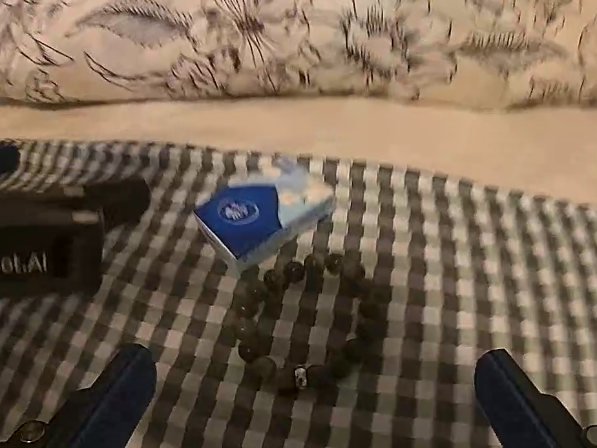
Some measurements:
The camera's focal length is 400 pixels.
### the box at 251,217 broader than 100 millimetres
No.

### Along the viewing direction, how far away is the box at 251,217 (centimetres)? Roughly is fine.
It's about 22 centimetres away.

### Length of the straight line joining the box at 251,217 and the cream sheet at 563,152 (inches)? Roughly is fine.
Estimated: 11 inches.

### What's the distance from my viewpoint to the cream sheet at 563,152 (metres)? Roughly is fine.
Depth: 0.30 metres.

